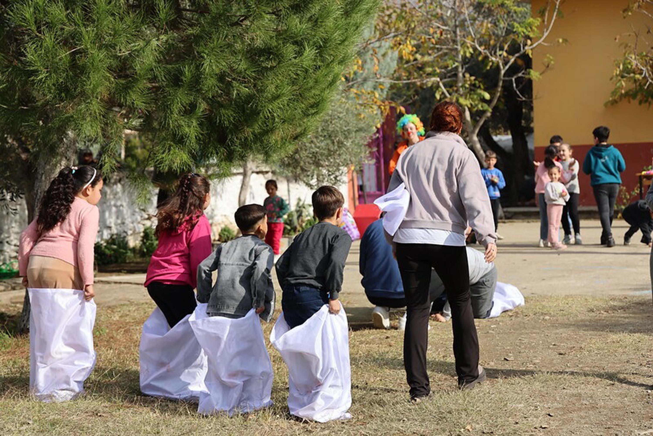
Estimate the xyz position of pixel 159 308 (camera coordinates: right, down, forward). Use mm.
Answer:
(-1084, 584, 5555)

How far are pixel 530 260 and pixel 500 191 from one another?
1103 cm

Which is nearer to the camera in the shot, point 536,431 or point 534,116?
point 536,431

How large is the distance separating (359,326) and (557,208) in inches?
208

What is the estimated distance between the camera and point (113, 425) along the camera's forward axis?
4.77 metres

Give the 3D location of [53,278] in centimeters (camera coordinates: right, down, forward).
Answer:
(-170, 38, 534)

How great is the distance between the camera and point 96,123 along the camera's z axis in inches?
228

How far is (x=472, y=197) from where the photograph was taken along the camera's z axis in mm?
4684

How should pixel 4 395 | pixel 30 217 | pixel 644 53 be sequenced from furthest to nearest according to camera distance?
pixel 644 53 → pixel 30 217 → pixel 4 395

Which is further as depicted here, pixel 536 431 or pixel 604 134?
pixel 604 134

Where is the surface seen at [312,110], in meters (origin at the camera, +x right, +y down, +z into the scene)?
(-0.11, -0.84, 6.66)

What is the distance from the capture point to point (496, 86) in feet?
69.8

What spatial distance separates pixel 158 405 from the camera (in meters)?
5.21

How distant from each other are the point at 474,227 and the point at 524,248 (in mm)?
8067

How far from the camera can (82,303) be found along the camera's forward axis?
17.7ft

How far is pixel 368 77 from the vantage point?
16.2 metres

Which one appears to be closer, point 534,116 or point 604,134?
point 604,134

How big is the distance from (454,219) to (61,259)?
245 centimetres

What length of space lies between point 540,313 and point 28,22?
4.79 m

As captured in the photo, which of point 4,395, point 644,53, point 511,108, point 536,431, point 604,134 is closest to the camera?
point 536,431

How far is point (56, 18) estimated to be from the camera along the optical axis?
5.48 m

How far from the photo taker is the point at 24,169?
26.7ft

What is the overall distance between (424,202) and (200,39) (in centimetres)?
225
